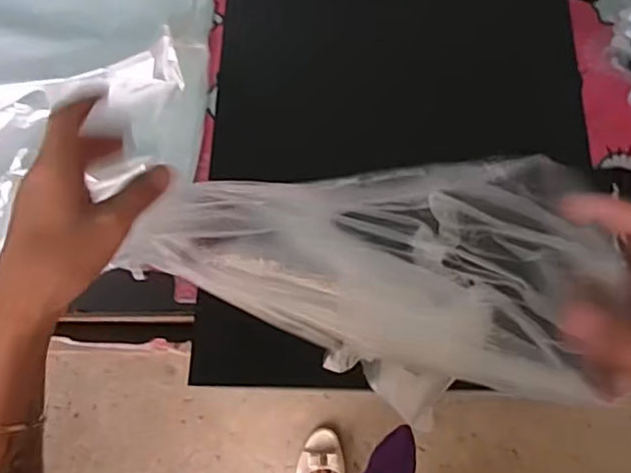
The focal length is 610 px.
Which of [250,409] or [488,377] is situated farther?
[250,409]

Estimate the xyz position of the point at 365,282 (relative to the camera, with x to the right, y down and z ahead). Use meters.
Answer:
(0.034, 0.031, 0.407)

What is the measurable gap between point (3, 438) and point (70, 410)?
3.923ft

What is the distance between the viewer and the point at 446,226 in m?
0.410

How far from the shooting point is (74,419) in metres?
1.435

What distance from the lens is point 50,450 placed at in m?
1.403

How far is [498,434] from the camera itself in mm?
1384

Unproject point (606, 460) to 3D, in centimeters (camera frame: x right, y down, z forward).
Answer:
(63.5, 48.9, 133.0)

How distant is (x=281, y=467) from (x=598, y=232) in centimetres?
120.7

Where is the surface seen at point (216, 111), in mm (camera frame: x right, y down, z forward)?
(-105, -133, 653)

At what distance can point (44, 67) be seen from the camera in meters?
0.673

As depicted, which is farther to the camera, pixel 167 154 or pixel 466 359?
pixel 167 154

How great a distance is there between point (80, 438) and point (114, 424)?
0.256ft

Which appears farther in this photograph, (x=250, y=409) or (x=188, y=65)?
(x=250, y=409)

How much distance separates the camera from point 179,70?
2.173 feet

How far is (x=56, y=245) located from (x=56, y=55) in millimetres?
414

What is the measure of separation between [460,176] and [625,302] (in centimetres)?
11.7

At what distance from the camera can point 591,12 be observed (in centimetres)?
67.0

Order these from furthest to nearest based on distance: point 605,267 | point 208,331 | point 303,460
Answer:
point 303,460 → point 208,331 → point 605,267

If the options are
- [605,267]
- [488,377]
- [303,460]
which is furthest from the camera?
[303,460]

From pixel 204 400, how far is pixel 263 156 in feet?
3.130

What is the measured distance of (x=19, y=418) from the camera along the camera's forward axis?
35.1cm

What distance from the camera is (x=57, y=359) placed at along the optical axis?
1.434m
